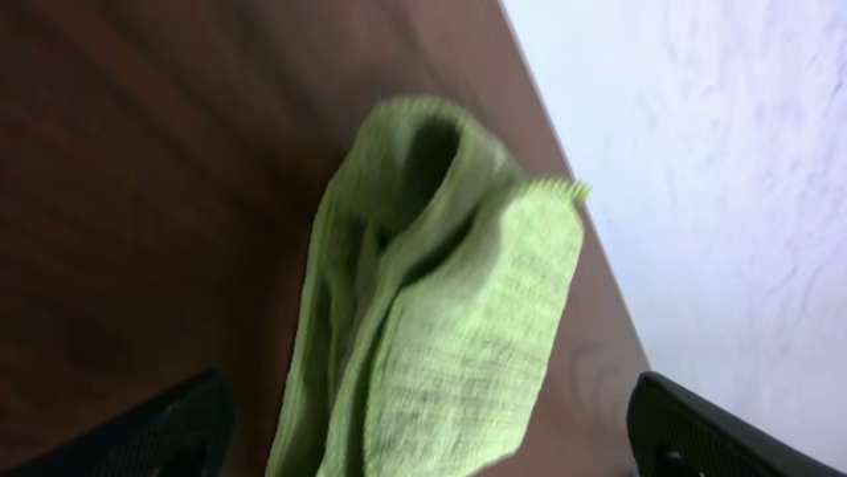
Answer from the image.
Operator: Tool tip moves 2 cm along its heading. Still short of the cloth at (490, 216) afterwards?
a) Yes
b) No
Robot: a)
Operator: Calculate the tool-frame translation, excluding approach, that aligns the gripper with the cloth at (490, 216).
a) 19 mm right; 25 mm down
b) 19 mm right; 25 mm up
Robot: b)
